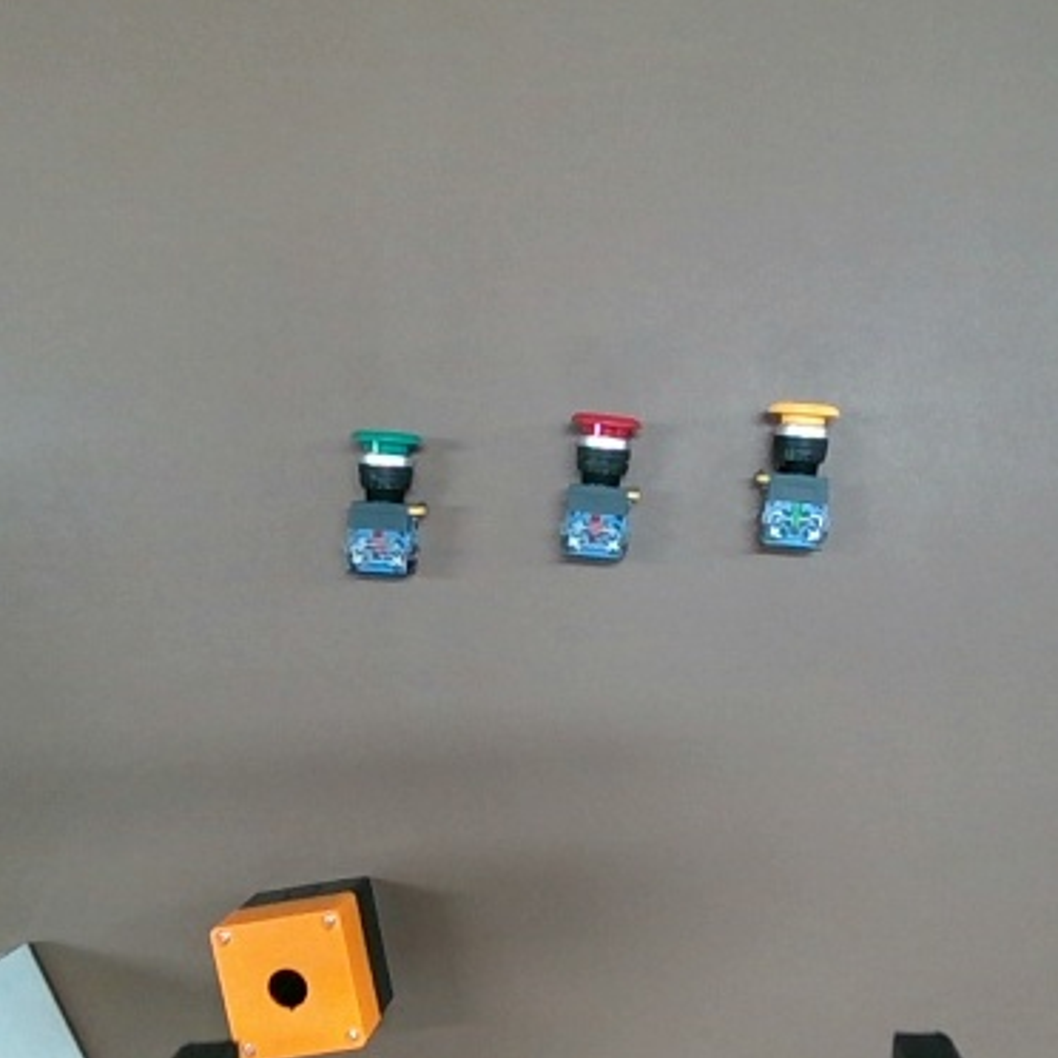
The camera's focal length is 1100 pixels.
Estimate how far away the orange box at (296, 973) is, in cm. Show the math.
Physical size ~ 8.9 cm
Opposite edges: (219, 987), (385, 957)
Size in pixels = sqrt((385 - 219)**2 + (987 - 957)**2) = 169 px
Depth = focal length * physical size / size in pixels = 1100 * 8.9 / 169 = 57.9 cm
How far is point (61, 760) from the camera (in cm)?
64.4
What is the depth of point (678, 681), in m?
0.629
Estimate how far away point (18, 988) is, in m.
0.624
